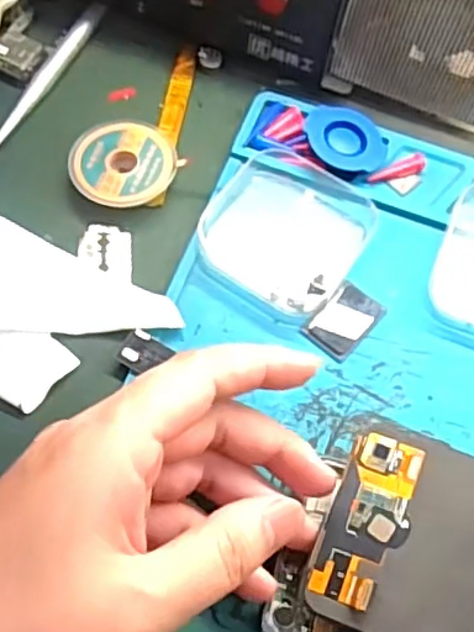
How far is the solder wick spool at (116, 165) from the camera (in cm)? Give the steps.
Opposite edges: (67, 165), (177, 165)
Real span ≈ 4.8 cm
Apparent span = 177 - 67 = 110 px
Focal length ≈ 710 px
Depth = focal length * real span / apparent span = 710 * 4.8 / 110 = 31.0 cm
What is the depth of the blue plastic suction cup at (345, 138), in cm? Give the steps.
Opposite edges: (307, 143), (386, 143)
Real span ≈ 3.5 cm
Apparent span = 386 - 307 = 79 px
Depth = focal length * real span / apparent span = 710 * 3.5 / 79 = 31.5 cm
